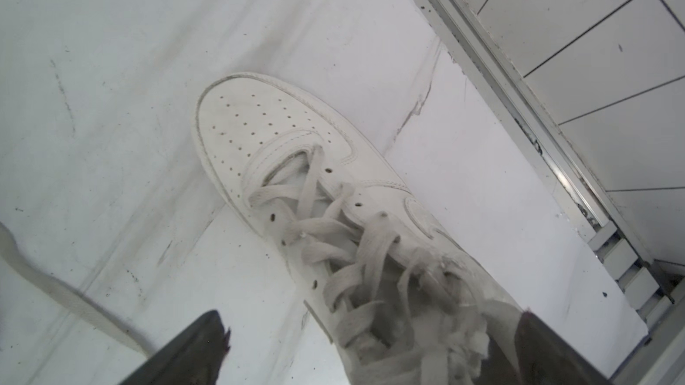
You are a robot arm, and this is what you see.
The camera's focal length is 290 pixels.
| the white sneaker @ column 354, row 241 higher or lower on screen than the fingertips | higher |
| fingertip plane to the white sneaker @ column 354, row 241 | 0.05 m |
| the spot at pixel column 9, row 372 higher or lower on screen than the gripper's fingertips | lower |
